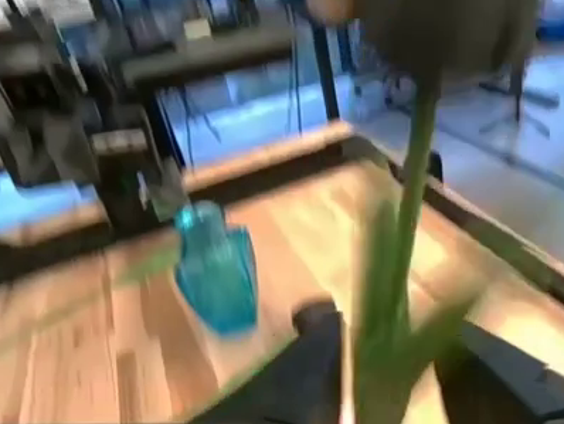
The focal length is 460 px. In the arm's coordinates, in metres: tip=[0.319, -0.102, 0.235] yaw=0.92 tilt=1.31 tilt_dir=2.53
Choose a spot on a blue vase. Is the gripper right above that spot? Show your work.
Blue vase: pixel (216, 267)
Going straight down, the gripper lands at: (398, 348)
Gap right in the image ≈ -0.157 m
Gap up in the image ≈ 0.250 m
Image right, in the arm's axes = (cos(yaw), sin(yaw)) = (cos(0.92), sin(0.92)) = (0.606, 0.796)
Image up, in the arm's axes = (-sin(yaw), cos(yaw)) = (-0.796, 0.606)
Move = gap right * image right + gap up * image up = -0.157 * (0.606, 0.796) + 0.250 * (-0.796, 0.606) = (-0.294, 0.027) m
New position = tip + move = (0.319, -0.102) + (-0.294, 0.027) = (0.025, -0.075) m
Distance to move = sqrt((-0.294)^2 + 0.027^2) = 0.295 m
Lined up (within 0.02 m)? 0.295 >= 0.02, so no
